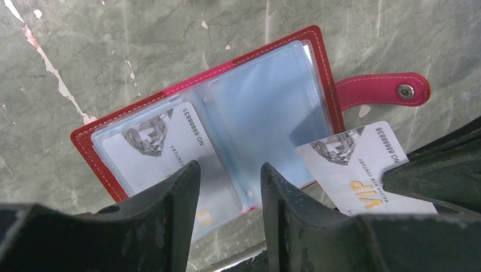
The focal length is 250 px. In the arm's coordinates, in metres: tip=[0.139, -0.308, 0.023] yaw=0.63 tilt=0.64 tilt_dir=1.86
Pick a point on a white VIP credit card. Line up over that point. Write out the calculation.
White VIP credit card: at (347, 158)
Spot straight below the gripper: (227, 162)
Gap right in the image ≈ 0.063 m
Gap up in the image ≈ 0.008 m
Image right, in the arm's axes = (cos(yaw), sin(yaw)) = (cos(0.63), sin(0.63)) = (0.808, 0.589)
Image up, in the arm's axes = (-sin(yaw), cos(yaw)) = (-0.589, 0.808)
Move = gap right × image right + gap up × image up = 0.063 × (0.808, 0.589) + 0.008 × (-0.589, 0.808) = (0.046, 0.044) m
Target = tip + move = (0.139, -0.308) + (0.046, 0.044) = (0.185, -0.264) m
Distance to move = √(0.046² + 0.044²) = 0.064 m
Already lined up (within 0.02 m)? 0.064 ≥ 0.02, so no
